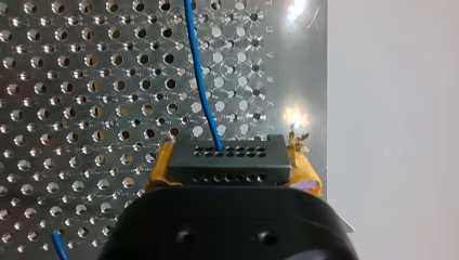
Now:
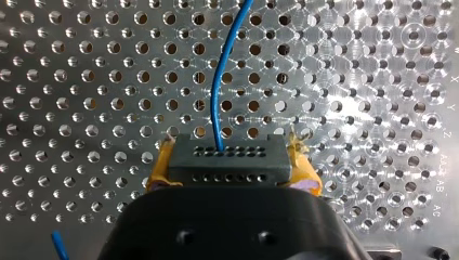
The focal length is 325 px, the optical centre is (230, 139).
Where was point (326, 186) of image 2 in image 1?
hidden
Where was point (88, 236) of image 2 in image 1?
out of view
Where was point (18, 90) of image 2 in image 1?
out of view
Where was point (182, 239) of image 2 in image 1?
on the gripper
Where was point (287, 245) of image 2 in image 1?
on the gripper
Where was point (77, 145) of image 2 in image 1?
out of view
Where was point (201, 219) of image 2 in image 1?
on the gripper
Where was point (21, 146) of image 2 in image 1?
out of view
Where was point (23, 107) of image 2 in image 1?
out of view
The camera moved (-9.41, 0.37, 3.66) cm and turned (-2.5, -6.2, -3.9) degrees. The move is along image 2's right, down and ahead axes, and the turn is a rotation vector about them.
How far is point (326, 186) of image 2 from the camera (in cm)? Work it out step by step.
Match in image 1: hidden, so can't triangulate
Depth by eye ~ 25.6 cm
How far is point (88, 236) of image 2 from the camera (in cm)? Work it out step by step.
Match in image 1: out of view, so can't triangulate
Depth by eye ~ 25.9 cm
